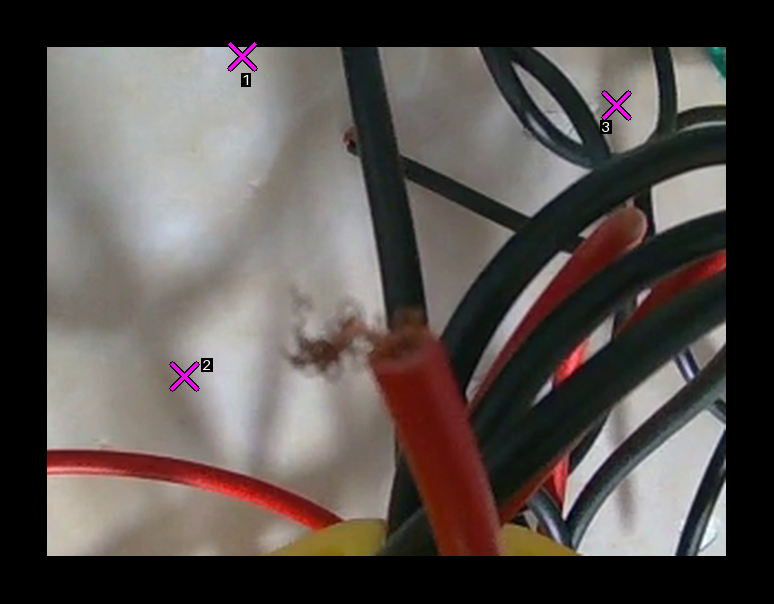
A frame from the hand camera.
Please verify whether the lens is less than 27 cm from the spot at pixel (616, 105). yes
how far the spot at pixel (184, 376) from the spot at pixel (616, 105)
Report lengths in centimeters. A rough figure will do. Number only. 9
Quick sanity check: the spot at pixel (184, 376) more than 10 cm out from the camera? yes
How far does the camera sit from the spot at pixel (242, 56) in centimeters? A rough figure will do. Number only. 14
